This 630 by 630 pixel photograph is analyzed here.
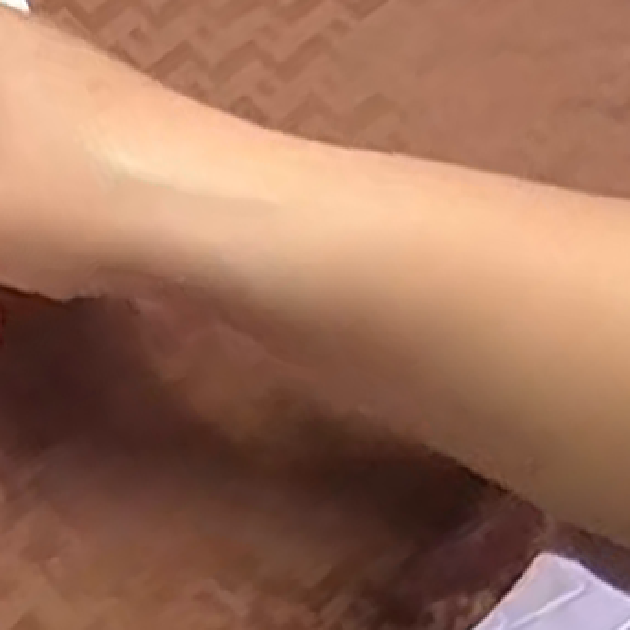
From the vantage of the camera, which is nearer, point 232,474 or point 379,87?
point 232,474

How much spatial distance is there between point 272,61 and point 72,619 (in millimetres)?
175

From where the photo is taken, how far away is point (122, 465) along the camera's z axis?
0.35m

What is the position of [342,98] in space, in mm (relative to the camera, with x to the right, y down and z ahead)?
(8, -64, 396)

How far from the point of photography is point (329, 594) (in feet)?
1.13

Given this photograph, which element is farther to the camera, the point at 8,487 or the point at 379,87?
the point at 379,87

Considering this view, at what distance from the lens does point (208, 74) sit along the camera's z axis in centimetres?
39.6

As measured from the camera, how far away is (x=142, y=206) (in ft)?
0.88

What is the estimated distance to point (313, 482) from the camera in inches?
13.90

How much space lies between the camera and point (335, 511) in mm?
350

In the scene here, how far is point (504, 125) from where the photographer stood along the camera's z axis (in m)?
0.39

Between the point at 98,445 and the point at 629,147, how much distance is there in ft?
0.57

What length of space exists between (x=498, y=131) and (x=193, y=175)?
148mm

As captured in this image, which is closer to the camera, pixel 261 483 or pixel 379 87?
pixel 261 483

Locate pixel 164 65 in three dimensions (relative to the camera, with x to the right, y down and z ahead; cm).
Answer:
(-4.5, -7.4, 39.6)

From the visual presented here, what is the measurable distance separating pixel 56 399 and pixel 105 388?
14mm

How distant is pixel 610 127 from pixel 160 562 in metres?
0.18

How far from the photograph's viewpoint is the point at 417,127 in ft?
1.28

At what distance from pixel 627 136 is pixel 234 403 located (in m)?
0.14

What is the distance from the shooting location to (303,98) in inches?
15.56

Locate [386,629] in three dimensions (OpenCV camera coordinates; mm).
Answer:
(19, 84, 358)
